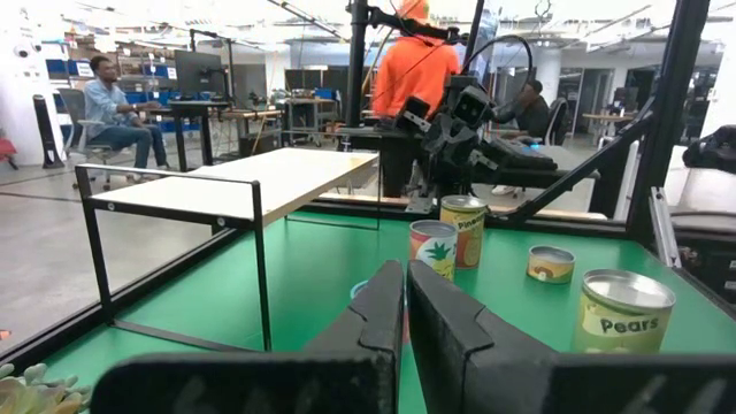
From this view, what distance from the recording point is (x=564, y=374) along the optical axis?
35 mm

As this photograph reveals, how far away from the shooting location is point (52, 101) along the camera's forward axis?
4619 mm

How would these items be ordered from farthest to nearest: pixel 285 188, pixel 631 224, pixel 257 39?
pixel 257 39 → pixel 631 224 → pixel 285 188

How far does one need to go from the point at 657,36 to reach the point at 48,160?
24.019 ft

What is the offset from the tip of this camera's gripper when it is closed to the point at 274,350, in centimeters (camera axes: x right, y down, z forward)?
(-11.0, 12.5, 27.3)

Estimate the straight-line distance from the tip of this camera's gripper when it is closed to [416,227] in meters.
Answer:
0.40

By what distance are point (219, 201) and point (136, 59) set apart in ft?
17.17

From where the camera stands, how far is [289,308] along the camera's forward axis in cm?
45.6

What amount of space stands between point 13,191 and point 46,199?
556 millimetres

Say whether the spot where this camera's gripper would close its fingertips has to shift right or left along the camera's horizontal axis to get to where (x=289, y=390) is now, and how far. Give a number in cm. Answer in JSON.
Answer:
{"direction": "left", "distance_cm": 1.8}

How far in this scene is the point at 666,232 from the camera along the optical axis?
24.17 inches

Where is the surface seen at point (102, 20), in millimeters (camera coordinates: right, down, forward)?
(-3096, -2195, 4251)

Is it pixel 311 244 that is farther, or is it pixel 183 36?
pixel 183 36

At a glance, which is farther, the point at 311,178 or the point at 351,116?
the point at 351,116

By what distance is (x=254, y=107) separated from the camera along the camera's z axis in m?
4.37

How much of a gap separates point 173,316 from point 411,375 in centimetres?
28.1

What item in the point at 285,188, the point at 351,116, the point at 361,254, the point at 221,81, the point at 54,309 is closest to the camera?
the point at 285,188

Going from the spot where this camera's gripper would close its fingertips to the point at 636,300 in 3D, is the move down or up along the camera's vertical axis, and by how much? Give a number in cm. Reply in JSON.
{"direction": "down", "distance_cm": 5.8}

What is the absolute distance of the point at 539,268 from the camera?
529 mm

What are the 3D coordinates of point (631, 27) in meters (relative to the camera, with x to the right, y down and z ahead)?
(2.681, -1.883, 3.785)

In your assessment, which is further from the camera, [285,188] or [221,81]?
[221,81]

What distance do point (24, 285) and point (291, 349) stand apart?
8.357 feet

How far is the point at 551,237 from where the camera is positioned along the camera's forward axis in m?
0.69

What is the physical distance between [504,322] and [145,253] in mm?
2908

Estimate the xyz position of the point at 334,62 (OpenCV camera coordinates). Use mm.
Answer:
(-437, -1743, 4390)

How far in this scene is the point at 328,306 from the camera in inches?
18.25

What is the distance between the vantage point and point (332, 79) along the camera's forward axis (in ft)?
14.52
